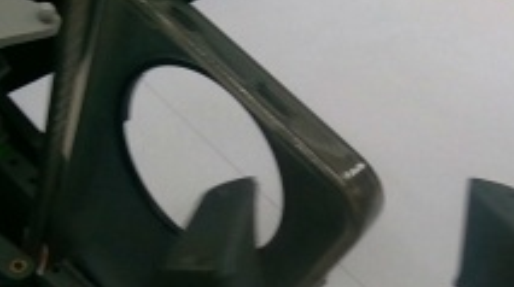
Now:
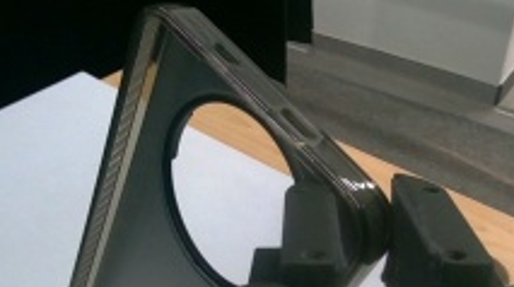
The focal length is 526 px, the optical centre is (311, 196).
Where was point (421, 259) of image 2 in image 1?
on the gripper
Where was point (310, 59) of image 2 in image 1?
out of view
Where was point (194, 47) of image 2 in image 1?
moved
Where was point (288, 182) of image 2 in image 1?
out of view
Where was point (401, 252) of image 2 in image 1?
on the gripper
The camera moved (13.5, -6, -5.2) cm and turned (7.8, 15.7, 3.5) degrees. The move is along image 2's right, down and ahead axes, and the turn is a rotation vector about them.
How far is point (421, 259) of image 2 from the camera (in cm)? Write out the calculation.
Same point in image 1: it moves with the camera, so can't triangulate
Depth ≈ 8.2 cm
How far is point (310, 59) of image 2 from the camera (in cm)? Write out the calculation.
Same point in image 1: out of view, so can't triangulate
Depth ≈ 199.1 cm
